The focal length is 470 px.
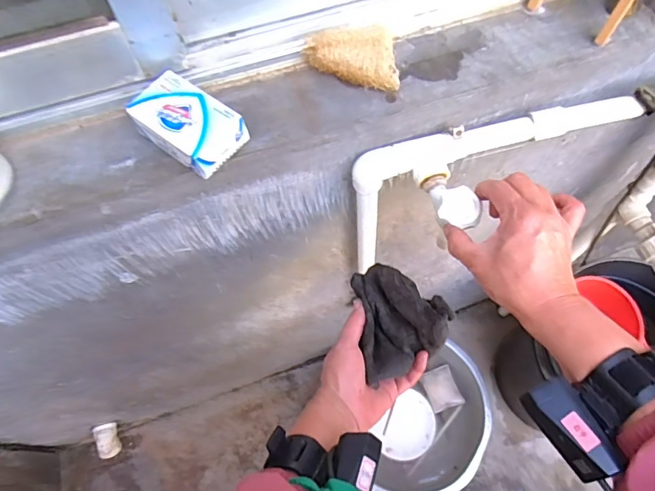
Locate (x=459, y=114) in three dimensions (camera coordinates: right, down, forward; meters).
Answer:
(0.149, -0.148, 0.532)

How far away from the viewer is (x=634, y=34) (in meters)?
0.535

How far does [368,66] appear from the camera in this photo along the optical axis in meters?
0.478

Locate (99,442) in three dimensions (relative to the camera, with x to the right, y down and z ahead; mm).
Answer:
(-577, 499, 1192)

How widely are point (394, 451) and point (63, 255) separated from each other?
971mm

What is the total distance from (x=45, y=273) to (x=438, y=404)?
101.4 centimetres

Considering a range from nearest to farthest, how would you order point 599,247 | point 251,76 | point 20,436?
point 251,76 → point 20,436 → point 599,247

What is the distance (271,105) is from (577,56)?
1.108ft

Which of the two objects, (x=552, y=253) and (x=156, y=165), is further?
(x=156, y=165)

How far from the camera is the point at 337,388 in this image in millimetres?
466

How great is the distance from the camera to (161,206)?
495mm

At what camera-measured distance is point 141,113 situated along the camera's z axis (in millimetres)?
454

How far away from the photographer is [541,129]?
1.760 feet

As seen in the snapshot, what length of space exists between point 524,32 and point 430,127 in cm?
15.5

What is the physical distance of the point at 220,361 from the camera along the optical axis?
107.5 cm

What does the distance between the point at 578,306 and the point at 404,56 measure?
0.318 metres

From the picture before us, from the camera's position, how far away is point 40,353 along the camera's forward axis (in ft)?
2.430

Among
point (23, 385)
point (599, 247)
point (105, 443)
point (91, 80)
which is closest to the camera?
point (91, 80)

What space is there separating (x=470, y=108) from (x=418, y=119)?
65 mm

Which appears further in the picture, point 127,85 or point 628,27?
point 628,27

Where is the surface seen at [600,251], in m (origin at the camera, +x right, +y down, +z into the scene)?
(0.850, 0.017, 1.470)

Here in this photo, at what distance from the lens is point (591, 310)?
379mm
